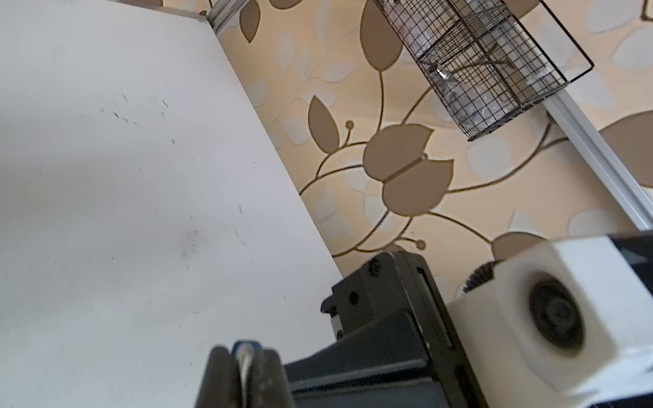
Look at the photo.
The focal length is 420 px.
**Question:** Estimate the camera's range to point [176, 243]. A rough figure will do.
**Answer:** roughly 51 centimeters

**Question:** Which is the more faraway one, point [204, 7] or point [603, 52]?
**Answer:** point [204, 7]

**Question:** Distance from point [236, 109] to point [340, 70]? A rough figure will do.
**Answer:** roughly 21 centimeters

**Question:** Could you work out the distance between point [176, 243] and point [605, 303]? A rough figure will do.
**Answer:** roughly 47 centimeters

**Question:** How far does the camera sit from point [373, 57]? A rough figure will do.
**Answer:** roughly 75 centimeters

**Question:** Report the depth value at point [236, 109]. A rough figure will do.
**Answer:** roughly 75 centimeters

**Question:** Point [603, 52] is how far from point [204, 7]? A rough figure will do.
**Answer:** roughly 69 centimeters

**Question:** Is point [340, 70] farther from the camera than point [605, 303]?
**Answer:** yes

